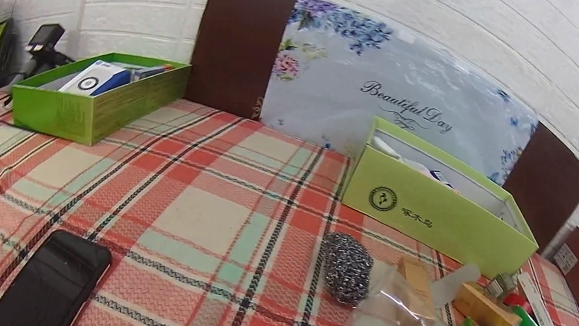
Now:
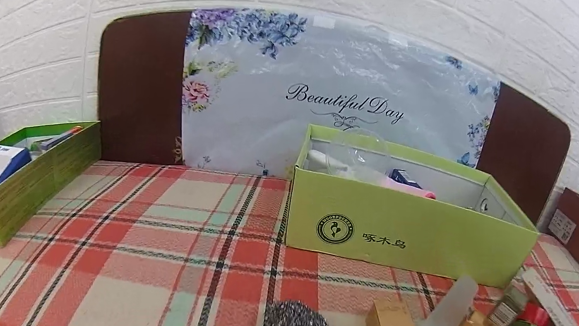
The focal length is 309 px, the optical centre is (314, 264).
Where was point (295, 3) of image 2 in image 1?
[385, 14]
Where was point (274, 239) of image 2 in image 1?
[332, 196]
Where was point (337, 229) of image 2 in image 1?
[384, 199]
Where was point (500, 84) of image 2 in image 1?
[538, 123]
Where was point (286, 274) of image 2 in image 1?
[339, 222]
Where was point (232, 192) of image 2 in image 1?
[301, 153]
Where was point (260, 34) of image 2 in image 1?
[352, 33]
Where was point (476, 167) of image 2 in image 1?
[502, 186]
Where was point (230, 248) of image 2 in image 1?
[299, 193]
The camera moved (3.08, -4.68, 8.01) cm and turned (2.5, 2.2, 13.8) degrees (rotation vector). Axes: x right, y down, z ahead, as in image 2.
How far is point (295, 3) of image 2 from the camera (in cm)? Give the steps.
Match in image 1: (385, 14)
Lens distortion: too large to triangulate
Depth by eye ≈ 31.9 cm
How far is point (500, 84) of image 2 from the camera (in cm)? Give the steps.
Match in image 1: (538, 123)
Lens distortion: too large to triangulate
Depth by eye ≈ 36.6 cm
